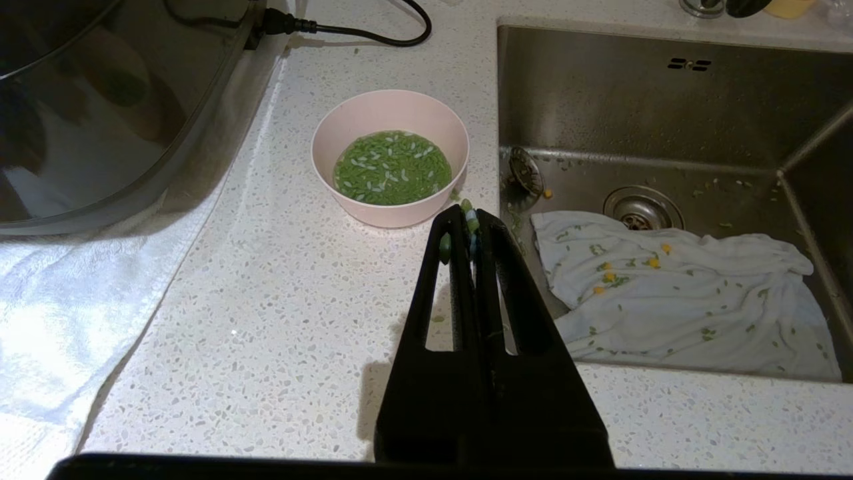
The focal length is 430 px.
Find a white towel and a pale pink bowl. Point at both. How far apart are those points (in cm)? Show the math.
White towel: pixel (682, 301), depth ≈ 54.4 cm
Pale pink bowl: pixel (377, 111), depth ≈ 37.3 cm
Offset in the image plane ≈ 41.0 cm
Depth offset = 54.4 − 37.3 = 17.1 cm
Distance = √(offset in the image plane² + depth offset²) = √(41.0² + 17.1²) = 44.4 cm
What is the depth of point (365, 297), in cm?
31.4
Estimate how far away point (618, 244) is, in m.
0.58
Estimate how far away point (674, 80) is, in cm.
55.5
